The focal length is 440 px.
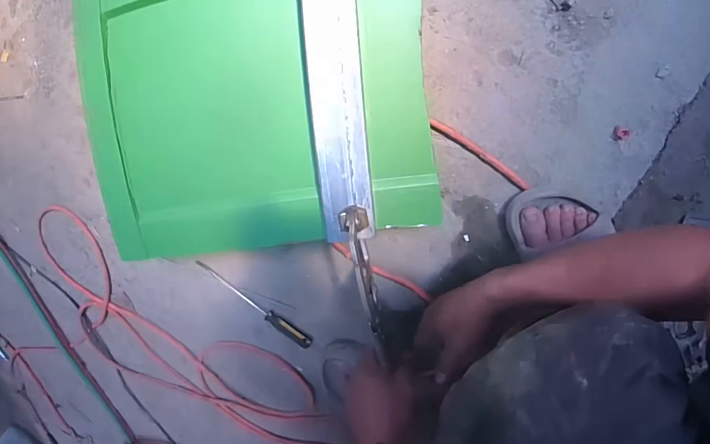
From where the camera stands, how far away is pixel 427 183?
0.43m

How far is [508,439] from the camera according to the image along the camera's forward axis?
147 millimetres

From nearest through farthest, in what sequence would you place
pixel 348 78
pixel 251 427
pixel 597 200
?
pixel 348 78 < pixel 597 200 < pixel 251 427

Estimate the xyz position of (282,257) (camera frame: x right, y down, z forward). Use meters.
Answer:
(-0.099, 0.048, 0.586)

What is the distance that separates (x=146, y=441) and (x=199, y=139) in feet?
2.92

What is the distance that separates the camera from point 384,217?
0.45m

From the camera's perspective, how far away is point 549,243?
46.7 cm

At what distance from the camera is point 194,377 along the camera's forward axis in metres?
0.74

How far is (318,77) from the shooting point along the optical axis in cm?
37.8

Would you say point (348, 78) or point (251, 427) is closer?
point (348, 78)

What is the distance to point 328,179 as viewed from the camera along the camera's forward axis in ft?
1.35

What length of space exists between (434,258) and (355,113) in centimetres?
23.8

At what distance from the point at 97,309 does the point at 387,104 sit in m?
0.68

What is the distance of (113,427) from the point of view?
3.079ft

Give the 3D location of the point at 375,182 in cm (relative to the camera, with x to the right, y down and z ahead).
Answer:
(2.0, -4.0, 43.3)

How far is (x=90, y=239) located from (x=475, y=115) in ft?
2.15

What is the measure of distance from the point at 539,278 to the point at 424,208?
141 mm

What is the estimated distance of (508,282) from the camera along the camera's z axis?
1.233 ft

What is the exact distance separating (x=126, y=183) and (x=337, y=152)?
236 mm

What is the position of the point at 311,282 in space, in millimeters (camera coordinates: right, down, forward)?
(-61, 82, 591)

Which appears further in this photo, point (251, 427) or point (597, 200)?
point (251, 427)

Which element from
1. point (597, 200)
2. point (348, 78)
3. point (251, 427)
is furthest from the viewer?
point (251, 427)
